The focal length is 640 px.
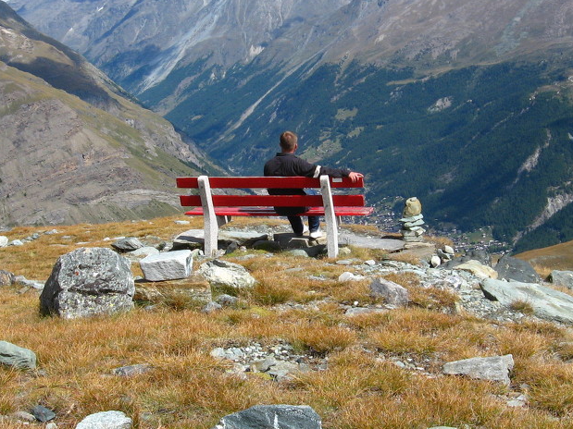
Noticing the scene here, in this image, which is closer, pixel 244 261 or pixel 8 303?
pixel 8 303

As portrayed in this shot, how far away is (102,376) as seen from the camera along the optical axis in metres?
8.30

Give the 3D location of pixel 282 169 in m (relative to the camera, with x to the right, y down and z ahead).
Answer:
(-0.11, -1.31, 18.72)

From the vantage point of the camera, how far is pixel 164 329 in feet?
33.4

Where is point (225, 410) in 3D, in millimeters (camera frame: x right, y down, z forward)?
(-666, 2140, 7081)

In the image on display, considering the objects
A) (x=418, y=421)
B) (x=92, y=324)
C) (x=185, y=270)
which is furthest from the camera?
(x=185, y=270)

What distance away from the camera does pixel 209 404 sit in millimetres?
7228

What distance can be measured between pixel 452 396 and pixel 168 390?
3274 millimetres

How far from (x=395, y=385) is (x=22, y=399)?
4.43 meters

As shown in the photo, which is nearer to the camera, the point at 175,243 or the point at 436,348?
the point at 436,348

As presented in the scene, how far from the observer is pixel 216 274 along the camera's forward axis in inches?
503

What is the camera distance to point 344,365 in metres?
8.59

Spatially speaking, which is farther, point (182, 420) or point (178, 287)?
point (178, 287)

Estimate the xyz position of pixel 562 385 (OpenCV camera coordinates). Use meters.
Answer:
(3.45, 2.13, 8.13)

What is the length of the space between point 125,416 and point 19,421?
116 centimetres

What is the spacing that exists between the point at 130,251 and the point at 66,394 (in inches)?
501

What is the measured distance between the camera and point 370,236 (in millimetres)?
26563

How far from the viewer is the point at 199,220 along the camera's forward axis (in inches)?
1121

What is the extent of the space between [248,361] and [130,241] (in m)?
12.5

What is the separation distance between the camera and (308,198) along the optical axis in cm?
1788

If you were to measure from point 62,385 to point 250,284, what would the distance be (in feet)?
17.0

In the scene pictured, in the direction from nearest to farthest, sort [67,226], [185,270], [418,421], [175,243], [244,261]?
[418,421] < [185,270] < [244,261] < [175,243] < [67,226]

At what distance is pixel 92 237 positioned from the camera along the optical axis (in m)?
26.6
